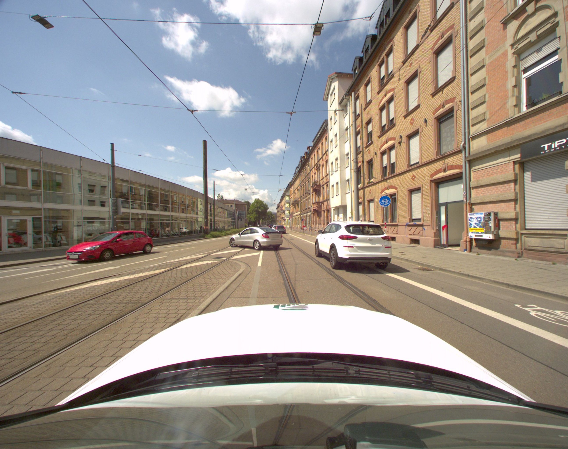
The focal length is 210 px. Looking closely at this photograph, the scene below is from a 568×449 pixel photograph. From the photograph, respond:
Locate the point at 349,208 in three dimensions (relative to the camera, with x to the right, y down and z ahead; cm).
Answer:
(648, -152, 2228)

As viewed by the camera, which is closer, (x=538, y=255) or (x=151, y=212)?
(x=538, y=255)

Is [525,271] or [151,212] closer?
[525,271]

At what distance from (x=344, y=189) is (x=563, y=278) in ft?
61.7

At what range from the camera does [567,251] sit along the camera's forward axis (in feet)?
20.6

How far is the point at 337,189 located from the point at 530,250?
1831 cm

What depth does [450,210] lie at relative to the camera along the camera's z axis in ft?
37.2

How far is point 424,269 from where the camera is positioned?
7272 mm

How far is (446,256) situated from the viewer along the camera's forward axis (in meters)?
8.47

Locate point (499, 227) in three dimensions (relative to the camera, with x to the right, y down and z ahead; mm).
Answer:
(7966, 151, 8010)

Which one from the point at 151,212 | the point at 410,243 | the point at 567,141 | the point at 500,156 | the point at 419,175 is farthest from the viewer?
the point at 151,212

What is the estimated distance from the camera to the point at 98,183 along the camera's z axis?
2214 centimetres

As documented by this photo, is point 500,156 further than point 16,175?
No

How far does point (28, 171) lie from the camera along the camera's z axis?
1403 cm

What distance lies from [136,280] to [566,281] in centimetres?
1064

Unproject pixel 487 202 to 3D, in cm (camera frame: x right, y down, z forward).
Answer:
(787, -83, 840)

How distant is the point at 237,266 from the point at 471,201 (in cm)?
1003

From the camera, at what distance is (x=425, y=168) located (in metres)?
11.6

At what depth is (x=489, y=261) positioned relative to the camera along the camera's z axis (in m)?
7.18

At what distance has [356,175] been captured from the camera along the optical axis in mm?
18608

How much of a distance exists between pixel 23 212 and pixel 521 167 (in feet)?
90.2

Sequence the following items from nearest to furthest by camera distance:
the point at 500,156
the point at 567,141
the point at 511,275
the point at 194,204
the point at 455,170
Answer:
the point at 511,275 → the point at 567,141 → the point at 500,156 → the point at 455,170 → the point at 194,204

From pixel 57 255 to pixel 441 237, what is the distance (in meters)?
21.9
